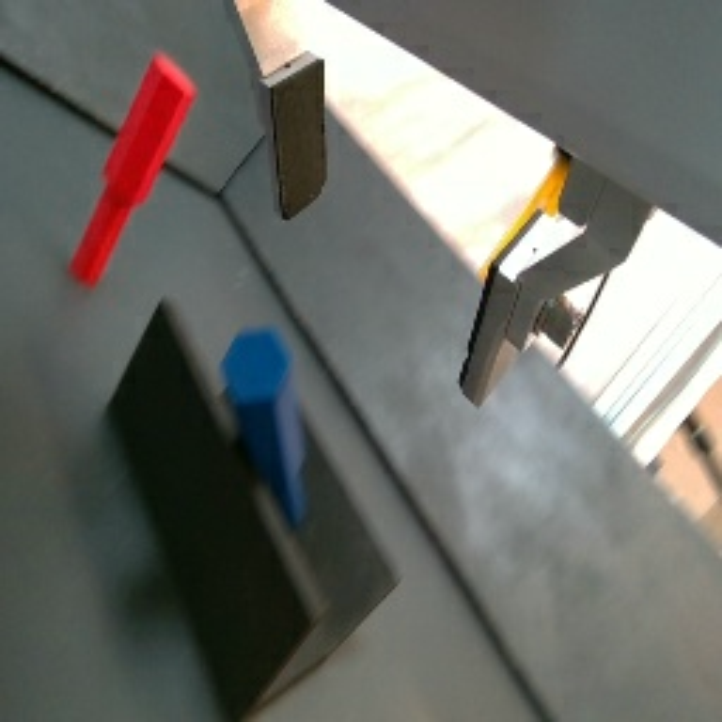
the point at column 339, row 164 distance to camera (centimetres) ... 55.7
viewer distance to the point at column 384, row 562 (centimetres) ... 21.2
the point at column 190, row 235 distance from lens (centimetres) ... 39.4
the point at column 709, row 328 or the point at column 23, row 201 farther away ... point at column 709, row 328
